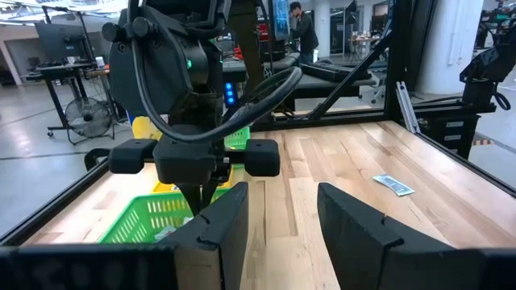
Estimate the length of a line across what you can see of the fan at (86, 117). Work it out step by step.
True size ≈ 55.8 cm
Endpoints: (68, 121), (110, 113)
Size in pixels = √((110 - 68)² + (121 - 113)²) = 43 px
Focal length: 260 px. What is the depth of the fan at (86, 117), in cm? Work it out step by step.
Depth = focal length × true size / size in pixels = 260 × 55.8 / 43 = 337.4 cm
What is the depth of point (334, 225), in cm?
8.6
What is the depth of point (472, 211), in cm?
39.1
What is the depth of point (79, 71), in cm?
334.0
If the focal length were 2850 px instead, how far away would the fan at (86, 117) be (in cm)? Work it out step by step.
Depth = focal length × true size / size in pixels = 2850 × 55.8 / 43 = 3698.4 cm
